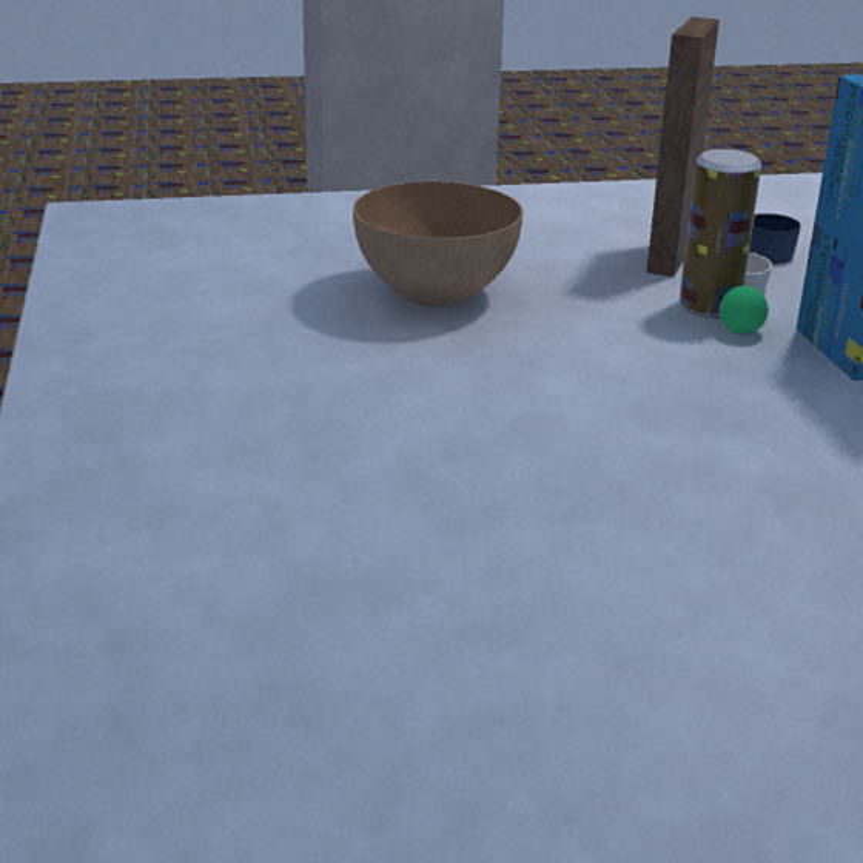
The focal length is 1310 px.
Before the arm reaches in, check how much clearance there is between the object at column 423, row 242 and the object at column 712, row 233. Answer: 140 mm
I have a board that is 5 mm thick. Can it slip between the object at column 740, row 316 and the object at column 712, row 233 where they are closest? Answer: Yes
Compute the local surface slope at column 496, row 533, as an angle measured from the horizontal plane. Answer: 0 deg
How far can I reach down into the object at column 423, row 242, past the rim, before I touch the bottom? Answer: 74 mm
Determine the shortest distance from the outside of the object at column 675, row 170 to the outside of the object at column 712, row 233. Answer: 44 mm
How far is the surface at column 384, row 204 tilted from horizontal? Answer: 83 deg
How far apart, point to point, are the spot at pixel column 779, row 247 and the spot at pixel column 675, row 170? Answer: 142 mm
